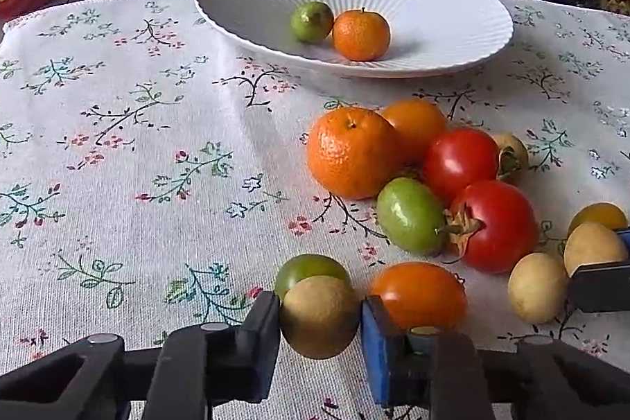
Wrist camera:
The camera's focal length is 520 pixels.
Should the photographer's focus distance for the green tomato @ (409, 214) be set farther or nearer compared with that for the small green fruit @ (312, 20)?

nearer

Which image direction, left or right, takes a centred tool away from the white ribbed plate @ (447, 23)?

left

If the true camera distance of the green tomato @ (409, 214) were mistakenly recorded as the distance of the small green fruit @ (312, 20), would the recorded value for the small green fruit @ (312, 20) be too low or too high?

too low

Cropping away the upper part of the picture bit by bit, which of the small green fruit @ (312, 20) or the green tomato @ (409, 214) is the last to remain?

the green tomato

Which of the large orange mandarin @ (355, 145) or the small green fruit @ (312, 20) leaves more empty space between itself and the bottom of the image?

the small green fruit

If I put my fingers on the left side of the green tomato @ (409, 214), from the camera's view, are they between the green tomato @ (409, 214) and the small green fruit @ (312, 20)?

yes

